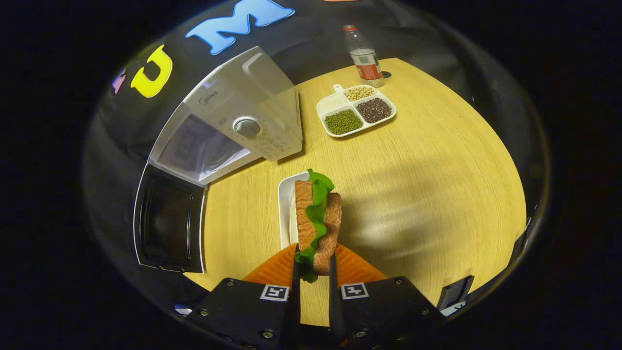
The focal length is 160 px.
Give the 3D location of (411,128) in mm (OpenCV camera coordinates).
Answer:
(183, -104, 231)

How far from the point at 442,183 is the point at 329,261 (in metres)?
0.209

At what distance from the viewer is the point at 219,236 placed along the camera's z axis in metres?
0.346

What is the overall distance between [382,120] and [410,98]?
12.2cm

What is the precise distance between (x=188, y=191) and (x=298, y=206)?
470mm

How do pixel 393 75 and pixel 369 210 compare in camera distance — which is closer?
pixel 369 210

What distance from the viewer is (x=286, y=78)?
36.8 cm

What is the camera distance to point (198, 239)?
35.5 cm

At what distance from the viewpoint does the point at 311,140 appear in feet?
1.065

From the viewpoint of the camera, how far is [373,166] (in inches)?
9.48

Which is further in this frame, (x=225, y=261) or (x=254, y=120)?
(x=225, y=261)

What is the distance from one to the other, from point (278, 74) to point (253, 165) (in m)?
0.287

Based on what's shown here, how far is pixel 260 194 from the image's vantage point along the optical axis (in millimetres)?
332

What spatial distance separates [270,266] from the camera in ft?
0.304

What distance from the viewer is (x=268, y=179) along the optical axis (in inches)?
13.35

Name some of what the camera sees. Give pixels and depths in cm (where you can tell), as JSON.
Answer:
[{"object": "wooden table", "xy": [427, 184], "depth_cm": 18.8}, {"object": "plastic bottle", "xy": [362, 56]}, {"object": "white microwave", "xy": [242, 121], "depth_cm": 20.1}, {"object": "white divided dish", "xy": [355, 110], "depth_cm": 28.4}, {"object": "small white tray", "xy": [285, 204], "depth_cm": 25.5}]

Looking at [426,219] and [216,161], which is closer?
[426,219]

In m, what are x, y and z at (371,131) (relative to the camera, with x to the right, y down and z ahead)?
(0.112, -0.102, 0.267)
